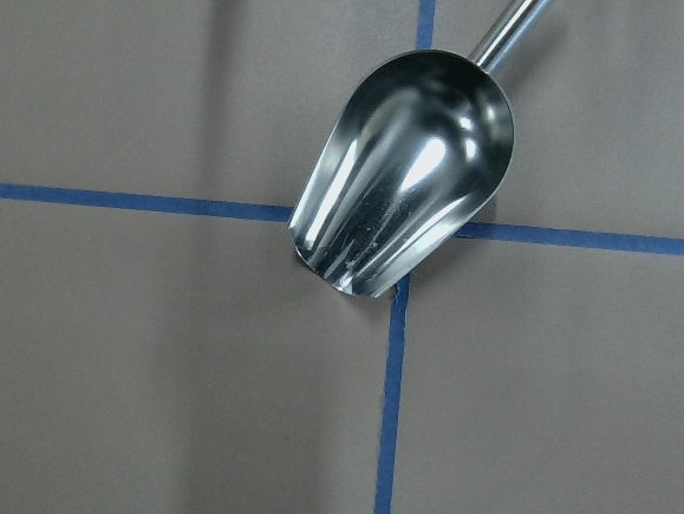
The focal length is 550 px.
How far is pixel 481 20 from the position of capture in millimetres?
346

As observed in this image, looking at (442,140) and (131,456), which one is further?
(131,456)

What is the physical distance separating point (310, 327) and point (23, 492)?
0.690ft

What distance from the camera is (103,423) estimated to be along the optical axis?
345mm

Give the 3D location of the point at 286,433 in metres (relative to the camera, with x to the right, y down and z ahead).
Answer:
(-0.034, 0.109, 0.339)

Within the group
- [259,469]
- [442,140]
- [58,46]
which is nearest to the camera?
[442,140]

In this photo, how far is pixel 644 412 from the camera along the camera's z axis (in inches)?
12.89

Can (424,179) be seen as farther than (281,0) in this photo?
No

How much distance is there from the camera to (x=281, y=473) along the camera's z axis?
0.34m

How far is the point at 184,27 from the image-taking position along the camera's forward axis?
358 mm

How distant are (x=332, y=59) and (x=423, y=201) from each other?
0.11 meters

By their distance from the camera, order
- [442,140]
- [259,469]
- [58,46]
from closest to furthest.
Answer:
[442,140] < [259,469] < [58,46]

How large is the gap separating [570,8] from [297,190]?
207mm

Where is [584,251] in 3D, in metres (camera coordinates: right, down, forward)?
(0.148, -0.004, 0.335)

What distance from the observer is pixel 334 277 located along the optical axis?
13.18 inches

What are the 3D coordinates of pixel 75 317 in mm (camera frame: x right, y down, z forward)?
(-172, 39, 351)

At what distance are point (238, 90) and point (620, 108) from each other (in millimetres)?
241

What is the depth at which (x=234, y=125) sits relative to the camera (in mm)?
352

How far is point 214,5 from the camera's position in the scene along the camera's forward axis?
35.8cm

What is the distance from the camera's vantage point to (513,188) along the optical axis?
339 millimetres

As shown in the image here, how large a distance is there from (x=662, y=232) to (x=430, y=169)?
148mm

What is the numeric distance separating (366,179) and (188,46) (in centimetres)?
15.2

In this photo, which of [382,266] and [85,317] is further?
[85,317]
